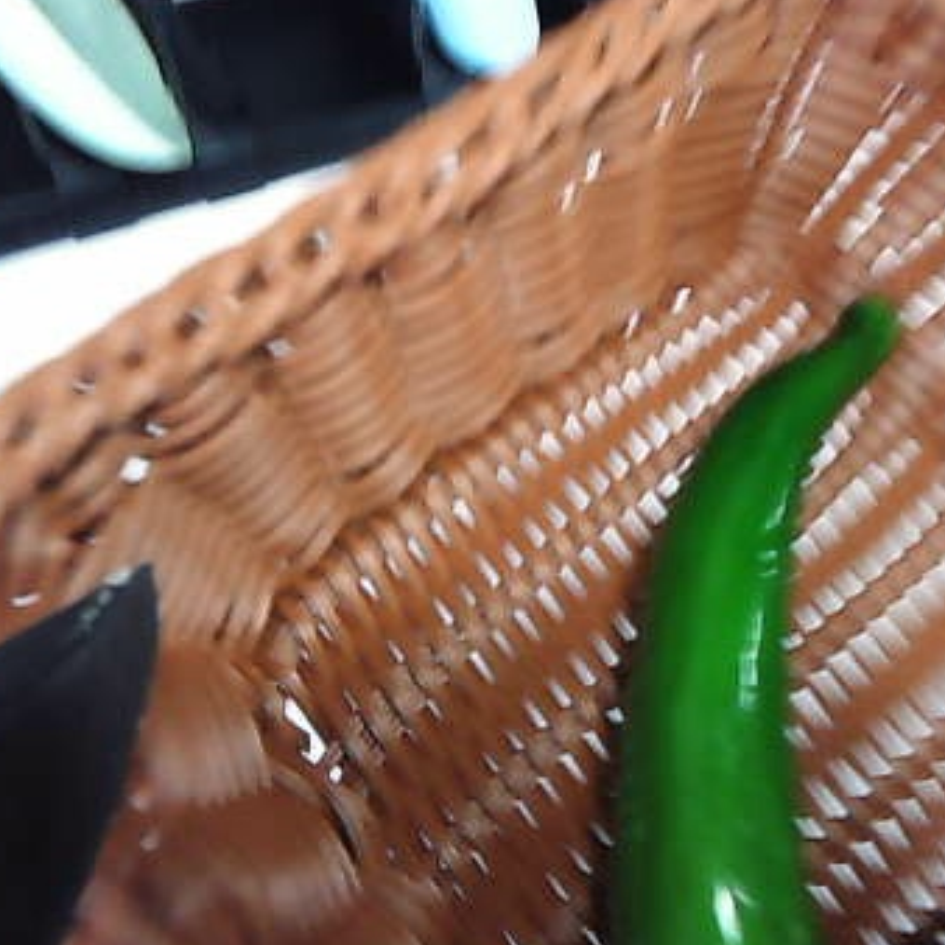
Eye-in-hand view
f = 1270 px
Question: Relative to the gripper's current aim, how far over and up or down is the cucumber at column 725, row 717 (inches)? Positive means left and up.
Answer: (-1.3, -3.3)

